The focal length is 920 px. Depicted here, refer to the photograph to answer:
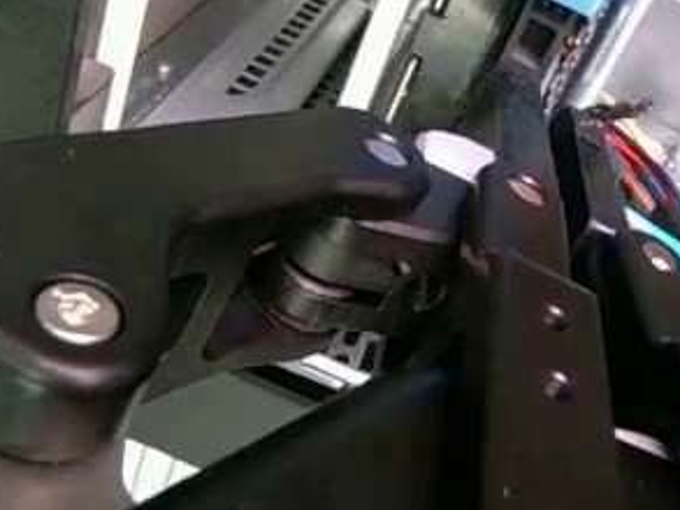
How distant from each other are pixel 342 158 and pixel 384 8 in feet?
0.197

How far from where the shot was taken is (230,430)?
0.665 ft

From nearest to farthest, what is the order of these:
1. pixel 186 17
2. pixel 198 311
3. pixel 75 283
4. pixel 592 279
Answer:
pixel 75 283 < pixel 198 311 < pixel 592 279 < pixel 186 17

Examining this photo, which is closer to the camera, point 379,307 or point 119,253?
point 119,253

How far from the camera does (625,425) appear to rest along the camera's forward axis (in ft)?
0.338

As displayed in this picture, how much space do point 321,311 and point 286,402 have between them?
0.283 ft

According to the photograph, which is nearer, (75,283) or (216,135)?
(75,283)

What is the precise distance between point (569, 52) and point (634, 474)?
0.291ft

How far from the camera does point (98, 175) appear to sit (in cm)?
9.0

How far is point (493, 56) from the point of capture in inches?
6.27

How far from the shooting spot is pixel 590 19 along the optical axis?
0.495 feet

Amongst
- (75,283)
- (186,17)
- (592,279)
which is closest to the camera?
(75,283)

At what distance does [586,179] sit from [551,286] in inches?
1.74

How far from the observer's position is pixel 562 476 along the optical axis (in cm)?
7.3

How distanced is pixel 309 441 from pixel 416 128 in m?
0.104

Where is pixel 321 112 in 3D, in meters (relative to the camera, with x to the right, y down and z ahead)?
(-0.002, -0.018, 0.115)

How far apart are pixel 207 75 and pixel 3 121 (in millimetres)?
67

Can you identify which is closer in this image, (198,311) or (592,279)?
(198,311)

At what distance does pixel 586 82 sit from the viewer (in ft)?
0.528

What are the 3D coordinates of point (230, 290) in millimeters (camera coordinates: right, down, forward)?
(-12, 4, 103)

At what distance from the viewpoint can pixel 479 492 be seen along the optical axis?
6.9 centimetres

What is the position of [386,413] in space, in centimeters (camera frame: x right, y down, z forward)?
(0.4, 1.4, 8.2)

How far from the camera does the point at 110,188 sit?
0.089m
